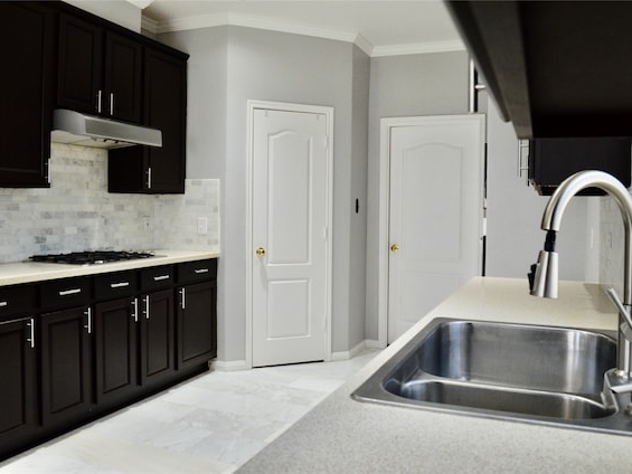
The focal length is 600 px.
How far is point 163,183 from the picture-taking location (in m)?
4.45

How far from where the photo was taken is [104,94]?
384cm

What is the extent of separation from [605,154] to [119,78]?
121 inches

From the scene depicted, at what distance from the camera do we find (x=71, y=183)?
4.06 metres

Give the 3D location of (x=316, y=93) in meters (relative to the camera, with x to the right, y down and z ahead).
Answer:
(0.00, -1.16, 4.83)

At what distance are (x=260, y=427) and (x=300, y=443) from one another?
8.46 ft

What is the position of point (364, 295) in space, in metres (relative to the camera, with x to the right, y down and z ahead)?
(0.43, 0.53, 5.40)

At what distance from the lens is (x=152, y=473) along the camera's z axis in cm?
279

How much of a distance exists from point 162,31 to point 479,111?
2.67 m

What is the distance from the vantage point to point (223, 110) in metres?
4.55

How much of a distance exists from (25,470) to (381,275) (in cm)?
330

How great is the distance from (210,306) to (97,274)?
1.25 m

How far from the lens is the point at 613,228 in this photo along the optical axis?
2566 millimetres

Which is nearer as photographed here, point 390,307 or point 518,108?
point 518,108

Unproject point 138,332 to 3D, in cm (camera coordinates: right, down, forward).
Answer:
(-113, 61, 382)

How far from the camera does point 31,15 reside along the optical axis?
3289mm

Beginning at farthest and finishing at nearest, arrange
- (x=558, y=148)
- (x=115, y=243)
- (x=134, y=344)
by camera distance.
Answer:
(x=115, y=243) → (x=134, y=344) → (x=558, y=148)

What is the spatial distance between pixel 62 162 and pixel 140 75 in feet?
2.62

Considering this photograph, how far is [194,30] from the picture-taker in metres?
4.63

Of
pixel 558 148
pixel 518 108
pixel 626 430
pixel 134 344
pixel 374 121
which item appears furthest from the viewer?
pixel 374 121

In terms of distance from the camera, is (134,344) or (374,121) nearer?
(134,344)

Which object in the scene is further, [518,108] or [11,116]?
[11,116]

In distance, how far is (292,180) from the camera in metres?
4.80
